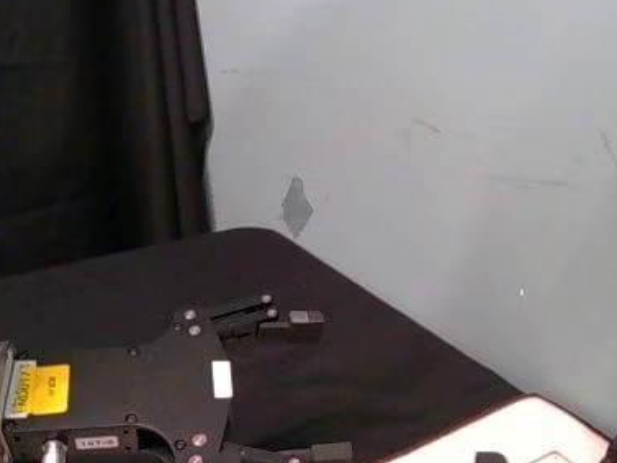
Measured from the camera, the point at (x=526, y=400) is 0.479 m away.
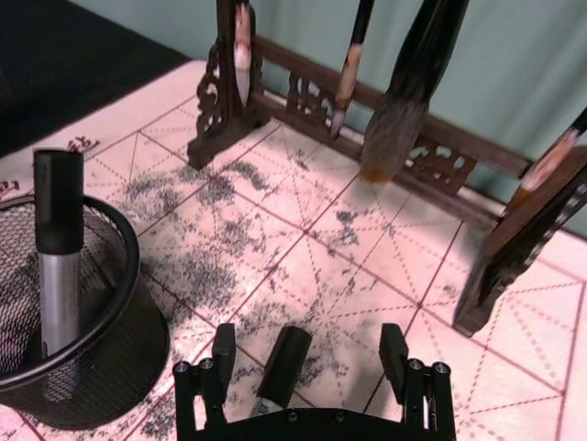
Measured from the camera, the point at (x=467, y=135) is 0.214 m away.
